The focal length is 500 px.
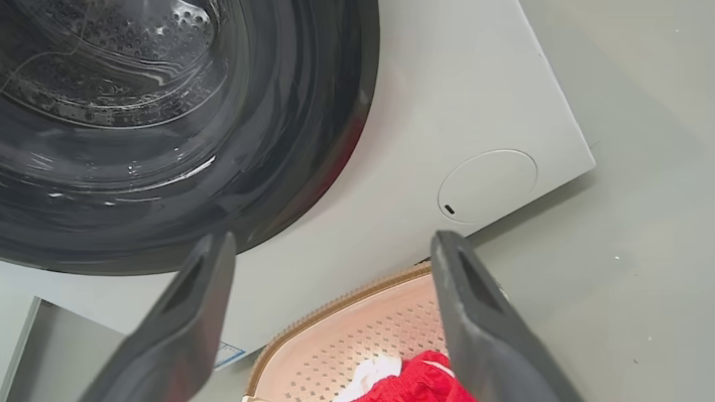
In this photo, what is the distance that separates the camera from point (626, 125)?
0.60 m

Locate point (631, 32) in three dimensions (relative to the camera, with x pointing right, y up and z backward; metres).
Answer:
(0.371, 0.227, -0.685)

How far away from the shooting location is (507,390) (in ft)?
0.24

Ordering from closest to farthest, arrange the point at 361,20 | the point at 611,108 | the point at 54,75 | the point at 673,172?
the point at 361,20 < the point at 54,75 < the point at 673,172 < the point at 611,108

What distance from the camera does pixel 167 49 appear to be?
0.44 m

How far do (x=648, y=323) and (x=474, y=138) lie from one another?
240mm

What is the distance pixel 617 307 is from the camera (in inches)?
19.07

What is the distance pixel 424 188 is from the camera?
531 millimetres

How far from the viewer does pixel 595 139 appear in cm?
61.9

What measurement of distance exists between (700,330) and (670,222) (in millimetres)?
120

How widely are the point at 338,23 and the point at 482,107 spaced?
172 millimetres

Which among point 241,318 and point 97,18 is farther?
point 241,318

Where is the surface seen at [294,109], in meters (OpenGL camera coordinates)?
(-0.052, 0.076, -0.418)

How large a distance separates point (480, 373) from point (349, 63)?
1.125 ft

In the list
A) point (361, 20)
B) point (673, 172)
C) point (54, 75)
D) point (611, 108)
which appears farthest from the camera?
point (611, 108)

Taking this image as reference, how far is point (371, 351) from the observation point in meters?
0.54

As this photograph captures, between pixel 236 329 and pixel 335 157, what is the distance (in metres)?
0.33

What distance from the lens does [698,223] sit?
0.49m

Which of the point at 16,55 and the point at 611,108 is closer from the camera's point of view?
the point at 16,55

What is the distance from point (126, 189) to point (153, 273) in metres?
0.10

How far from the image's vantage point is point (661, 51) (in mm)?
637

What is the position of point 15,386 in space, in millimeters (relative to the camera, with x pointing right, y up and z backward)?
(-842, -457, -1170)
